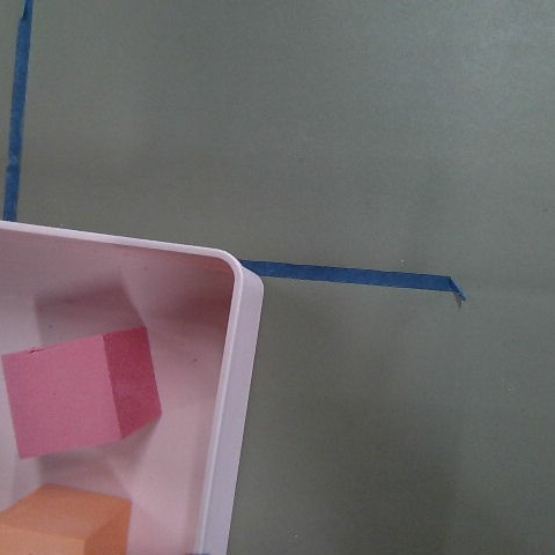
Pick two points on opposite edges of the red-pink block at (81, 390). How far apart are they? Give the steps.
True size: about 6.1 cm
Edges: (72, 341), (93, 446)
Apparent size = sqrt((93 - 72)^2 + (446 - 341)^2) = 107 px
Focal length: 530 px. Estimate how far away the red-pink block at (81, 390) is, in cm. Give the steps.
Distance from the camera = focal length * true size / apparent size = 530 * 6.1 / 107 = 30.2 cm
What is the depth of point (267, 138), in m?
0.36
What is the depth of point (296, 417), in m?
0.36
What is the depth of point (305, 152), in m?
0.36
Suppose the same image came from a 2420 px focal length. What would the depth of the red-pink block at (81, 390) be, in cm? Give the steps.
Distance from the camera = focal length * true size / apparent size = 2420 * 6.1 / 107 = 138.0 cm
